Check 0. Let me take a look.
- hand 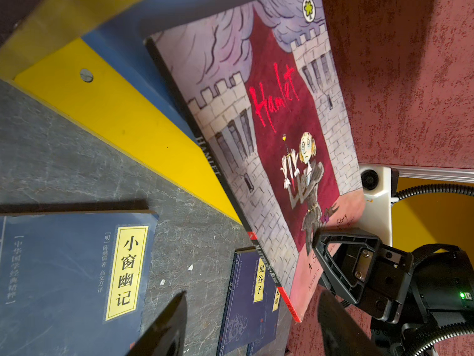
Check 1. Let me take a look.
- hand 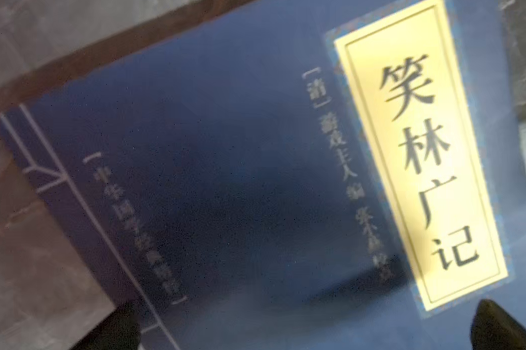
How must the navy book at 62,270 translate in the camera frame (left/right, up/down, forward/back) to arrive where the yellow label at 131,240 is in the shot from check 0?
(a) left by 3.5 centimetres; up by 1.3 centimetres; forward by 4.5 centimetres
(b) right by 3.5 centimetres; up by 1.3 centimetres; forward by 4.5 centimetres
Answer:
(b) right by 3.5 centimetres; up by 1.3 centimetres; forward by 4.5 centimetres
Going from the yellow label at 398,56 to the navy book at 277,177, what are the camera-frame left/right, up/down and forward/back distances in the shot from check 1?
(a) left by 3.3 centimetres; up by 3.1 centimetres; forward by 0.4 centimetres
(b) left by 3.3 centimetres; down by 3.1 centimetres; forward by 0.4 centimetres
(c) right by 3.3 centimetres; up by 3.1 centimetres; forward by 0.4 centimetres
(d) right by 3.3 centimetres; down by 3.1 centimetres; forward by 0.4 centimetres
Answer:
(b) left by 3.3 centimetres; down by 3.1 centimetres; forward by 0.4 centimetres
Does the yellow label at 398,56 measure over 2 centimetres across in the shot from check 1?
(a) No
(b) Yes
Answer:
(b) Yes
